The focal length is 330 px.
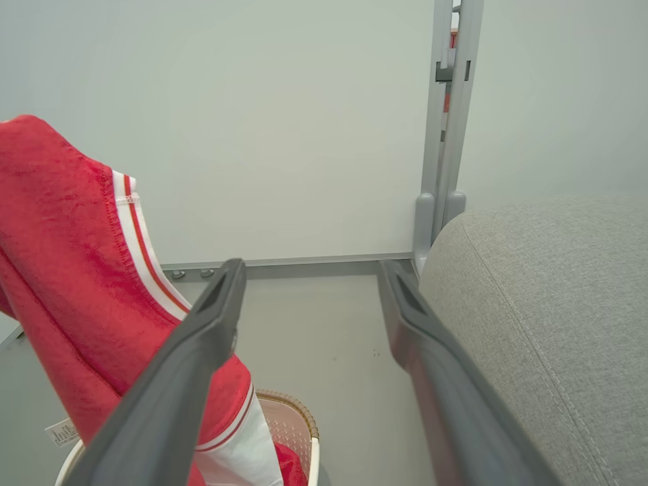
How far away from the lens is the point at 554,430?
23.1 centimetres

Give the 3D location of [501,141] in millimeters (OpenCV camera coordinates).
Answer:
(352, -202, 677)

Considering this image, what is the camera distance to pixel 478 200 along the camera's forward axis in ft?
2.444

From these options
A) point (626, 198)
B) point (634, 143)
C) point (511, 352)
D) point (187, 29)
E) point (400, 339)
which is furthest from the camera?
point (634, 143)

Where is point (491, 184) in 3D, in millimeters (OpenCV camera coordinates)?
(353, -124, 724)

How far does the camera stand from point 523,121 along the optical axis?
655 mm

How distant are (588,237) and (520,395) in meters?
0.194

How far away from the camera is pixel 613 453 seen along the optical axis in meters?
0.202

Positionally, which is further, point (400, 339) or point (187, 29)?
point (187, 29)

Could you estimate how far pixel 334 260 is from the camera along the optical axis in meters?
0.842

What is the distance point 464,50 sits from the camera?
0.597 m

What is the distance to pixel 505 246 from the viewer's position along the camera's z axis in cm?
37.8

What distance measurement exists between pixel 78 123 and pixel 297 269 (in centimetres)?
61.6

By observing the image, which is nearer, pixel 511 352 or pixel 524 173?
pixel 511 352

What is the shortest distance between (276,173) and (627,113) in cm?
68.8

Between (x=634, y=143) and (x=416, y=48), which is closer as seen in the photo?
(x=416, y=48)

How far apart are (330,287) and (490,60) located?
0.578m

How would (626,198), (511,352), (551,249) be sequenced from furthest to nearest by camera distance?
(626,198) > (551,249) > (511,352)

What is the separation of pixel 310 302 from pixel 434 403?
75.0 centimetres

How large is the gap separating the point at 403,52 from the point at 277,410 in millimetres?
627

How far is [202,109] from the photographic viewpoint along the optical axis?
653 millimetres

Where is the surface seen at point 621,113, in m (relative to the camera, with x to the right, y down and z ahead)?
(0.562, -0.245, 0.641)

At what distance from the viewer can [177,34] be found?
1.907ft
